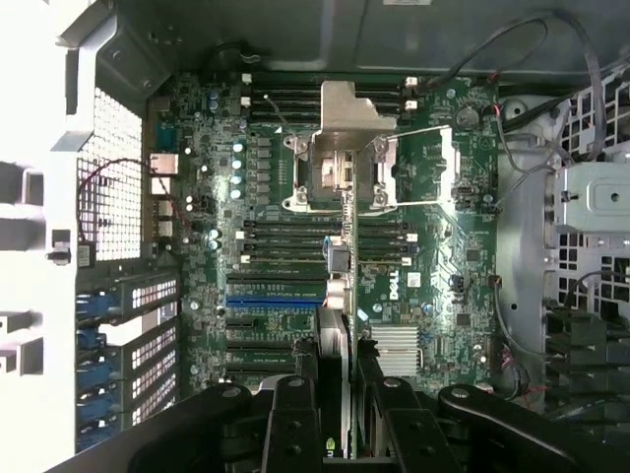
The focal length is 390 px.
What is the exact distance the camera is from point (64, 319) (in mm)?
200

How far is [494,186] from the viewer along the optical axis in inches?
13.46

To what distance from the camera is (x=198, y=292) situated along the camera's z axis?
34.9cm

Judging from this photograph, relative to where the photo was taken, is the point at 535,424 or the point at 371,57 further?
the point at 371,57

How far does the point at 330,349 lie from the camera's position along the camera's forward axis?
0.142m

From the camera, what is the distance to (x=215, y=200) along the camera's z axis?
1.143ft

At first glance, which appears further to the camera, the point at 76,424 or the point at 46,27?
the point at 46,27

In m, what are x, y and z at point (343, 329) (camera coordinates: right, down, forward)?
(0.011, 0.033, 0.144)

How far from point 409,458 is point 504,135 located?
36.0 centimetres

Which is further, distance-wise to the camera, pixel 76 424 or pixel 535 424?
pixel 76 424

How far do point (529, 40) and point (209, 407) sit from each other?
33.1 cm

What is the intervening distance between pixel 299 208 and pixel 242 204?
0.051m

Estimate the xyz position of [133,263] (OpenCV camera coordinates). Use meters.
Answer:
(-0.138, 0.017, 0.295)

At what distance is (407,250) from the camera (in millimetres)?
345

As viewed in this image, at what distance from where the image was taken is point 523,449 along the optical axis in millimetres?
84

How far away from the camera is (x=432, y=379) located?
1.142 feet

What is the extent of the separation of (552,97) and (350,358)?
0.359 metres
